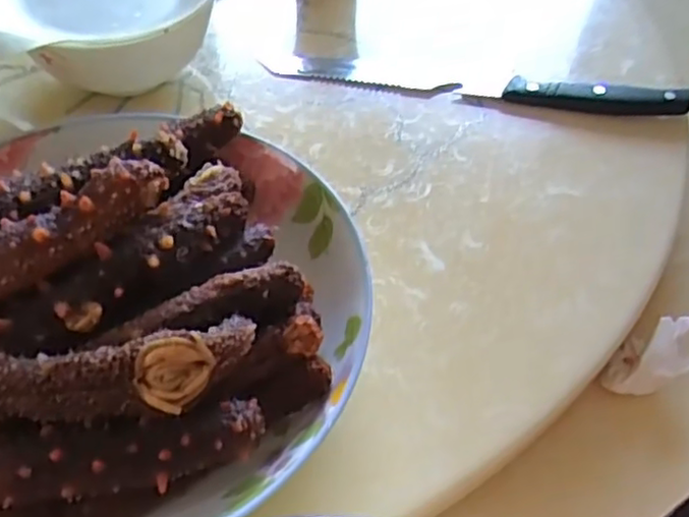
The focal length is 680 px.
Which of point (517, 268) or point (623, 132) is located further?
point (623, 132)

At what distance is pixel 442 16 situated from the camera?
561mm

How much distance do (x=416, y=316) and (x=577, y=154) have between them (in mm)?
138

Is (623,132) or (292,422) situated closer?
(292,422)

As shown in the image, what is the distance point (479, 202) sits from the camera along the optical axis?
0.34 metres

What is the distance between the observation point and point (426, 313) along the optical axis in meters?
0.29

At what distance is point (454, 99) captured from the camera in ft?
1.27

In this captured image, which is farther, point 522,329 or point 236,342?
point 522,329

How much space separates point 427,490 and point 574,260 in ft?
0.43

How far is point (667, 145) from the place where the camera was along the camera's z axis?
36.4 centimetres

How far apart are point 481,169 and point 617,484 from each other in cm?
16.1

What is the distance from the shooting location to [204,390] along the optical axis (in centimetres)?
21.3

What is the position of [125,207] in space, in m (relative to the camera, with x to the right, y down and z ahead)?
(-0.074, -0.017, 0.232)

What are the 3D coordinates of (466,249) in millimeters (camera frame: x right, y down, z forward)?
(57, -4, 317)

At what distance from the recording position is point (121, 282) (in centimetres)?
22.7

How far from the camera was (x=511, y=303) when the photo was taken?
29.8 cm

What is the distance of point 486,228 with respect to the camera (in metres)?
0.33

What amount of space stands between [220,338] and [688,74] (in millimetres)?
395

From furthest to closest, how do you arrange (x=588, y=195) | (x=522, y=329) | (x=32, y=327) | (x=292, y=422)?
(x=588, y=195), (x=522, y=329), (x=292, y=422), (x=32, y=327)

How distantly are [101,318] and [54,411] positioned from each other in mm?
34

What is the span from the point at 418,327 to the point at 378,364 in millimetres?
26

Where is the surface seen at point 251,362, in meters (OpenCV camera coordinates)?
(-0.032, 0.036, 0.236)

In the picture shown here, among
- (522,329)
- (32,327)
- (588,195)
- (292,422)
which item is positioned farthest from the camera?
(588,195)
